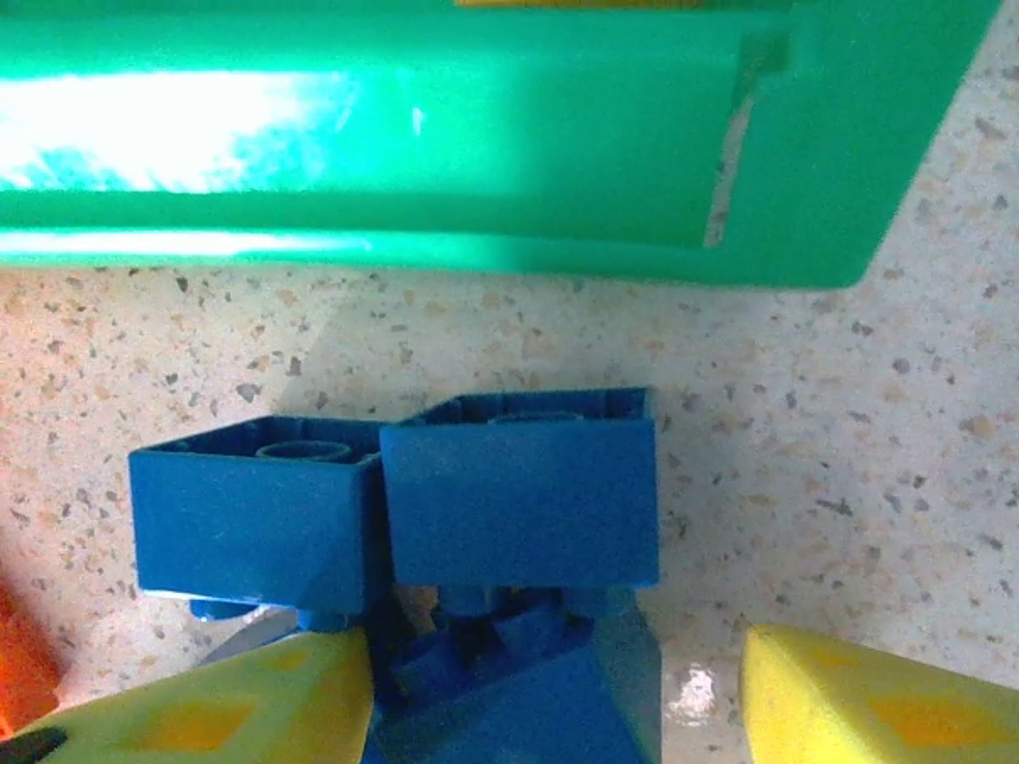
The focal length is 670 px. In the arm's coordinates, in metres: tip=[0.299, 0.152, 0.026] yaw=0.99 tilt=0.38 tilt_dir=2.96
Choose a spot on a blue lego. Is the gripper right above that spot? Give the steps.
Blue lego: pixel (254, 512)
Going straight down, the gripper lands at: (554, 659)
Offset right in the image ≈ -0.034 m
Offset up in the image ≈ 0.024 m
Image right, in the arm's axes = (cos(yaw), sin(yaw)) = (cos(0.99), sin(0.99)) = (0.549, 0.836)
Image up, in the arm's axes = (-sin(yaw), cos(yaw)) = (-0.836, 0.549)
Move = offset right × image right + offset up × image up = -0.034 × (0.549, 0.836) + 0.024 × (-0.836, 0.549) = (-0.039, -0.015) m
Target = tip + move = (0.299, 0.152) + (-0.039, -0.015) = (0.260, 0.137) m
Length of the move = √((-0.039)² + (-0.015)²) = 0.042 m
Lined up (within 0.02 m)? 0.042 ≥ 0.02, so no
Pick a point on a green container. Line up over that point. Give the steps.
Green container: pixel (434, 134)
Going straight down, the gripper lands at: (554, 659)
Offset right in the image ≈ -0.006 m
Offset up in the image ≈ 0.064 m
Image right, in the arm's axes = (cos(yaw), sin(yaw)) = (cos(0.99), sin(0.99)) = (0.549, 0.836)
Image up, in the arm's axes = (-sin(yaw), cos(yaw)) = (-0.836, 0.549)
Move = offset right × image right + offset up × image up = -0.006 × (0.549, 0.836) + 0.064 × (-0.836, 0.549) = (-0.057, 0.030) m
Target = tip + move = (0.299, 0.152) + (-0.057, 0.030) = (0.242, 0.182) m
Length of the move = √((-0.057)² + 0.030²) = 0.064 m
Already lined up (within 0.02 m)? 0.064 ≥ 0.02, so no
